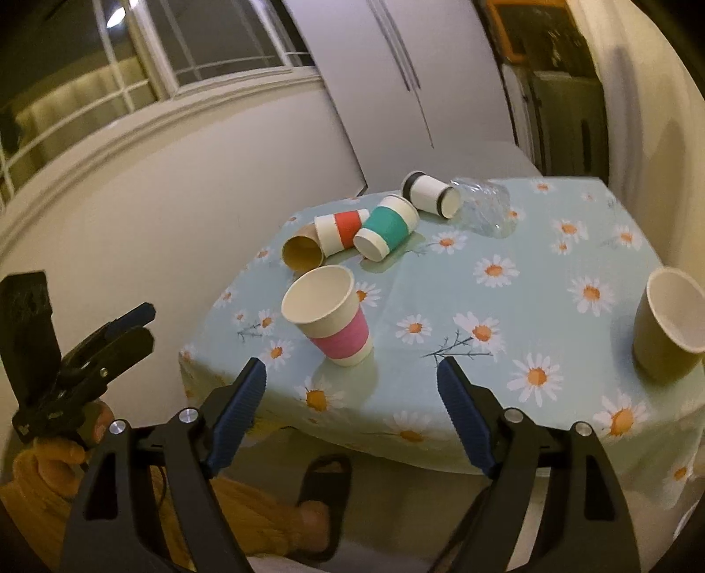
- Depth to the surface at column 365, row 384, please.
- 26.2 centimeters
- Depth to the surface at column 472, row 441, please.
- 7.1 centimeters
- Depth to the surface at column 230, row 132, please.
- 82.6 centimeters
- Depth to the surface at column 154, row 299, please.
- 63.7 centimeters
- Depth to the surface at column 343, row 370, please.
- 28.4 centimeters
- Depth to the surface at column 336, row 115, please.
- 146.7 centimeters
